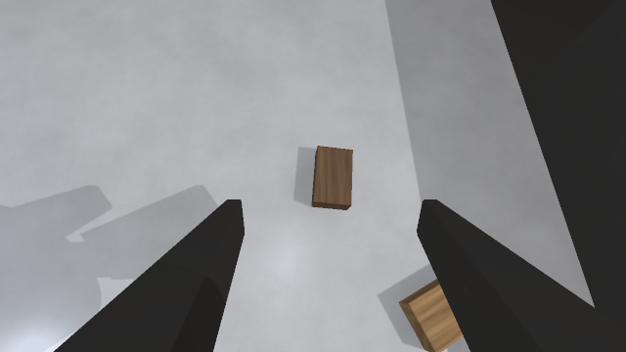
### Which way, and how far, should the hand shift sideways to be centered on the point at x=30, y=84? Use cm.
left: 24.1

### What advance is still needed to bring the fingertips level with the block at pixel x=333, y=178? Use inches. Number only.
4.2

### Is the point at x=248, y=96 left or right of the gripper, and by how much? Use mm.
left: 63

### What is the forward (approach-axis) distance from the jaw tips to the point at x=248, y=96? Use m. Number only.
0.173

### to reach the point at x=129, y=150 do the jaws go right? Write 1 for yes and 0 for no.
0

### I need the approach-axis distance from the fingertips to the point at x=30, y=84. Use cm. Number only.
15.9

